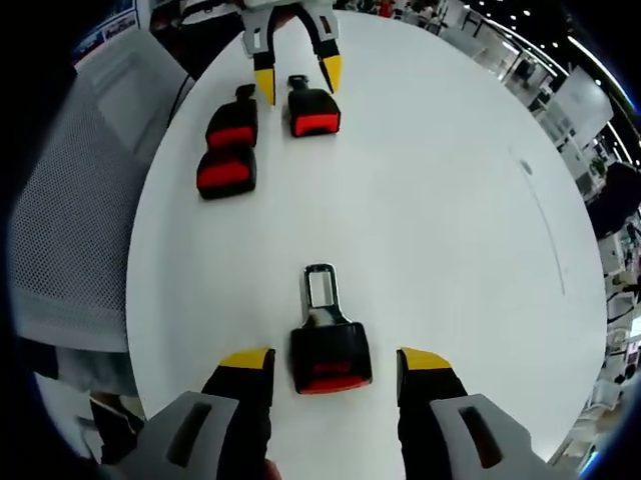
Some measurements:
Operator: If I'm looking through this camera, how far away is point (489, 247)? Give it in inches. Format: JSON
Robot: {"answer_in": 7.4}
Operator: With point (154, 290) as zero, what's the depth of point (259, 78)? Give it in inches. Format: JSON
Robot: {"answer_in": 1.2}
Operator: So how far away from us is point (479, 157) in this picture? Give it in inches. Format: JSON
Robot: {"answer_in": 9.4}
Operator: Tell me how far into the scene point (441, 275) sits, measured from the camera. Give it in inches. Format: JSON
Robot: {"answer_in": 6.8}
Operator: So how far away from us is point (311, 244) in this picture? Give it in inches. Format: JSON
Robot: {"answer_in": 6.7}
